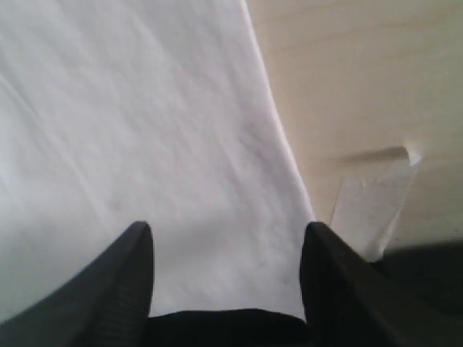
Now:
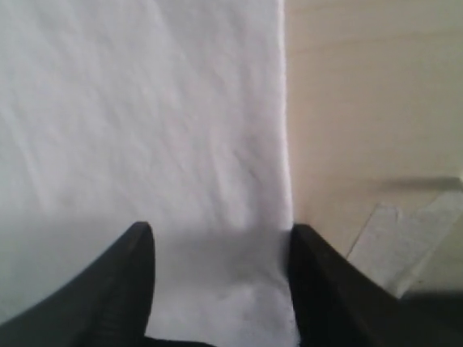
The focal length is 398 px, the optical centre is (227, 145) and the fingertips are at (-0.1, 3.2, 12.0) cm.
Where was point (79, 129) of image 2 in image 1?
[115, 142]
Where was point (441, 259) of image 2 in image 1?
[408, 218]
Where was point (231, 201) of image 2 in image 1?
[247, 182]
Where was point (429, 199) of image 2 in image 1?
[384, 167]
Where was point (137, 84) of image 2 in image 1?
[148, 97]
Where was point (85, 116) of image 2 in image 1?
[117, 131]
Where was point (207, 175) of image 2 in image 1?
[222, 162]
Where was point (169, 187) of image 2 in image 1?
[191, 178]
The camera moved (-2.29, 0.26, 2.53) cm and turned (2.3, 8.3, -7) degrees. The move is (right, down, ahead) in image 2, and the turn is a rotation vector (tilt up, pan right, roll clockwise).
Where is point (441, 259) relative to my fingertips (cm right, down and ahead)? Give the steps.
Match in image 1: (408, 218)
Lens distortion: small
With the camera's turn undone = (408, 218) rotated by (-2.3, -8.3, 7) degrees = (333, 248)
Shift in x = 333 − 441 = -108 px
Pixels from centre = 333 − 227 = 106 px
Depth = (focal length × move right − pixels from centre × move ahead) / shift = (398 × (-2.29) − 106 × 2.53) / (-108) = (-911.42 − 268.18) / (-108) = -1179.6 / (-108) = 10.9 cm
Right of the camera = (x − centre x) × depth / focal length = (441 − 227) × 10.9 / 398 = 5.9 cm
Down from the camera = (y − centre y) × depth / focal length = (259 − 145) × 10.9 / 398 = 3.1 cm
From the fingertips = (right, down, depth) − fingertips = (5.9, 3.1, 10.9) − (-0.1, 3.2, 12.0) = (6.0, -0.1, -1.1) cm
Is that point where the fingertips would close? no
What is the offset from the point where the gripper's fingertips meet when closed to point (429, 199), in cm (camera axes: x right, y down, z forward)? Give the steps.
Match in image 1: (384, 167)
Lens distortion: small
With the camera's turn undone = (384, 167) rotated by (-2.3, -8.3, 7) degrees = (317, 197)
Shift in x = 317 − 429 = -112 px
Pixels from centre = 317 − 227 = 90 px
Depth = (focal length × move right − pixels from centre × move ahead) / shift = (398 × (-2.29) − 90 × 2.53) / (-112) = (-911.42 − 227.7) / (-112) = -1139.12 / (-112) = 10.2 cm
Right of the camera = (x − centre x) × depth / focal length = (429 − 227) × 10.2 / 398 = 5.2 cm
Down from the camera = (y − centre y) × depth / focal length = (199 − 145) × 10.2 / 398 = 1.4 cm
From the fingertips = (right, down, depth) − fingertips = (5.2, 1.4, 10.2) − (-0.1, 3.2, 12.0) = (5.3, -1.8, -1.8) cm
Is that point where the fingertips would close? no
